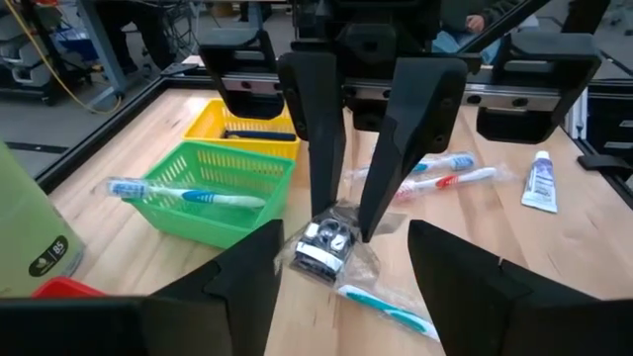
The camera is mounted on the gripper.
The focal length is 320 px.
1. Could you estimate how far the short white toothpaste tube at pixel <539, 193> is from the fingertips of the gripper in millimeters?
383 mm
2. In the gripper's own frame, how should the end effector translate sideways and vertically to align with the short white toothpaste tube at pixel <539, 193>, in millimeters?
right by 259 mm / down by 92 mm
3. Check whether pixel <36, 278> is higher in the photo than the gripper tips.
no
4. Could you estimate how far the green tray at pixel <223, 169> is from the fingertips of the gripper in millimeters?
322 mm
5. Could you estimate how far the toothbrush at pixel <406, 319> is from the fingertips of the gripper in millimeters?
206 mm
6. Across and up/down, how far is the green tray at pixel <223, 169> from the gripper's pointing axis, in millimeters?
left by 132 mm / down by 69 mm
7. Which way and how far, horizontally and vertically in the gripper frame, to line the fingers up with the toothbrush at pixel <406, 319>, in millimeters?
right by 65 mm / down by 152 mm
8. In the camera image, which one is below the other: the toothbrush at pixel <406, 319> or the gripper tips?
the toothbrush at pixel <406, 319>
